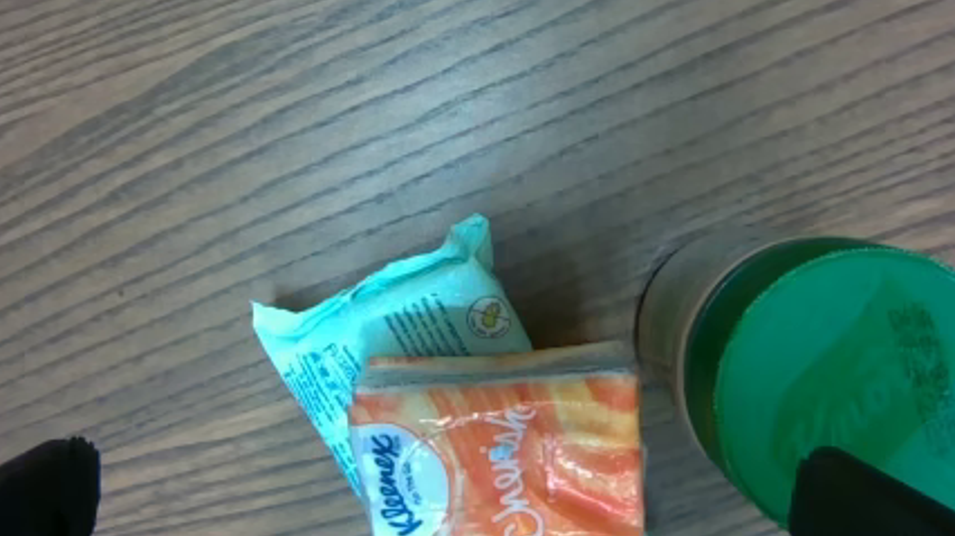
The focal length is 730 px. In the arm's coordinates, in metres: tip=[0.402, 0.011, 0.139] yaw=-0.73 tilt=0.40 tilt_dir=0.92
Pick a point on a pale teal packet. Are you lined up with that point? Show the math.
Pale teal packet: at (427, 308)
Where the gripper would land: (464, 326)
Gap right in the image ≈ -0.011 m
Gap up in the image ≈ 0.005 m
Image right, in the arm's axes = (cos(yaw), sin(yaw)) = (cos(-0.73), sin(-0.73)) = (0.745, -0.667)
Image up, in the arm's axes = (-sin(yaw), cos(yaw)) = (0.667, 0.745)
Move = gap right × image right + gap up × image up = -0.011 × (0.745, -0.667) + 0.005 × (0.667, 0.745) = (-0.005, 0.011) m
Target = tip + move = (0.402, 0.011) + (-0.005, 0.011) = (0.397, 0.022) m
Length of the move = √((-0.005)² + 0.011²) = 0.012 m
Lined up (within 0.02 m)? 0.012 < 0.02, so yes
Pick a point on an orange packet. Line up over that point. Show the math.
Orange packet: at (492, 433)
Where the gripper would land: (464, 326)
Gap right in the image ≈ 0.008 m
Gap up in the image ≈ -0.024 m
Image right, in the arm's axes = (cos(yaw), sin(yaw)) = (cos(-0.73), sin(-0.73)) = (0.745, -0.667)
Image up, in the arm's axes = (-sin(yaw), cos(yaw)) = (0.667, 0.745)
Move = gap right × image right + gap up × image up = 0.008 × (0.745, -0.667) + (-0.024) × (0.667, 0.745) = (-0.010, -0.023) m
Target = tip + move = (0.402, 0.011) + (-0.010, -0.023) = (0.392, -0.012) m
Length of the move = √((-0.010)² + (-0.023)²) = 0.025 m
Lined up before moving (within 0.02 m)? 0.025 ≥ 0.02, so no
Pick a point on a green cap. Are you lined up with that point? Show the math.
Green cap: at (870, 362)
Where the gripper would land: (464, 326)
Gap right in the image ≈ 0.087 m
Gap up in the image ≈ 0.002 m
Image right, in the arm's axes = (cos(yaw), sin(yaw)) = (cos(-0.73), sin(-0.73)) = (0.745, -0.667)
Image up, in the arm's axes = (-sin(yaw), cos(yaw)) = (0.667, 0.745)
Move = gap right × image right + gap up × image up = 0.087 × (0.745, -0.667) + 0.002 × (0.667, 0.745) = (0.066, -0.057) m
Target = tip + move = (0.402, 0.011) + (0.066, -0.057) = (0.468, -0.046) m
Length of the move = √(0.066² + (-0.057)²) = 0.087 m
Lined up (within 0.02 m)? 0.087 ≥ 0.02, so no
